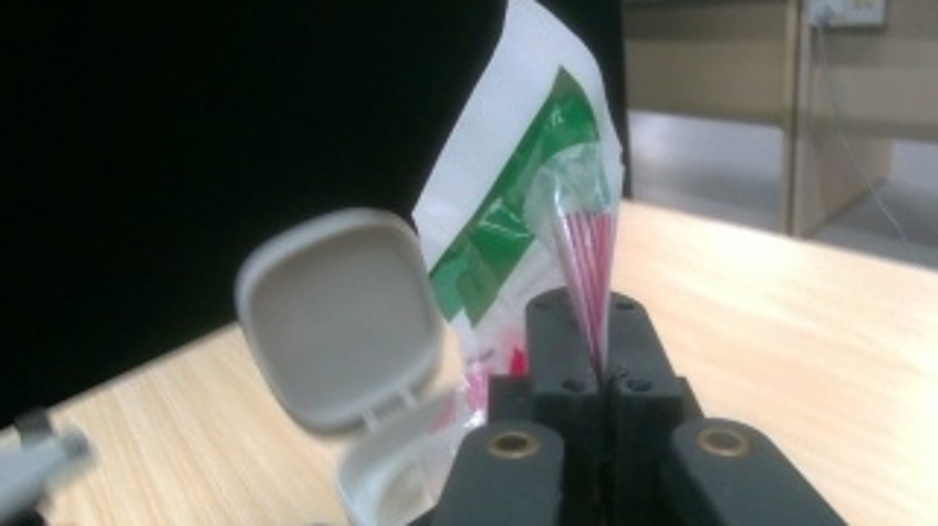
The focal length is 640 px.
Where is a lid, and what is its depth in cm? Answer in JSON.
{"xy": [337, 314], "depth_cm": 23.8}
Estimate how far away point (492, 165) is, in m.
0.130
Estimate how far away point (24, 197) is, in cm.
68.3
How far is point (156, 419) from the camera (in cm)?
46.2
